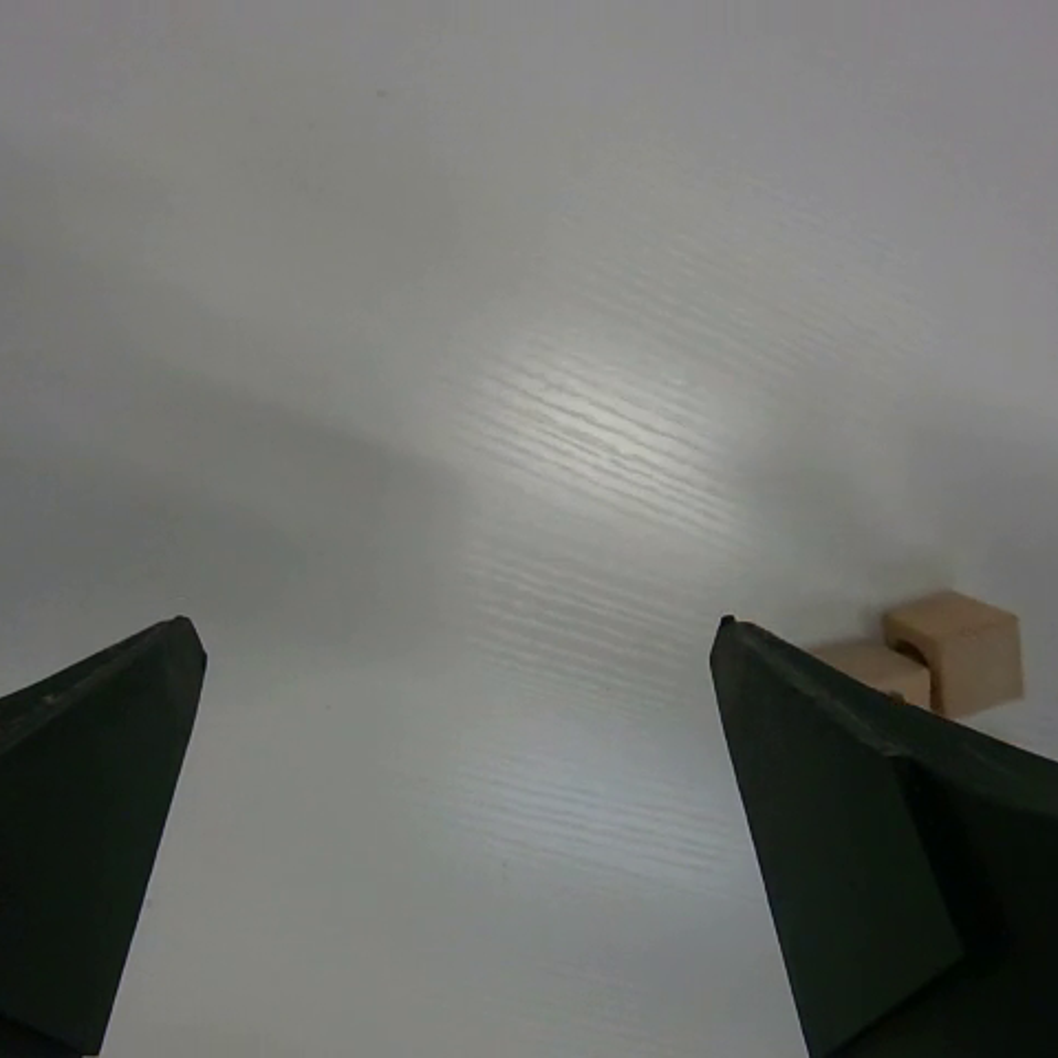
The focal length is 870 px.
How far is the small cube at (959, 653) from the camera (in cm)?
28.3
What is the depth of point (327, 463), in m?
0.257
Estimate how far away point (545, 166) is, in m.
0.252
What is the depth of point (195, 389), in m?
0.246
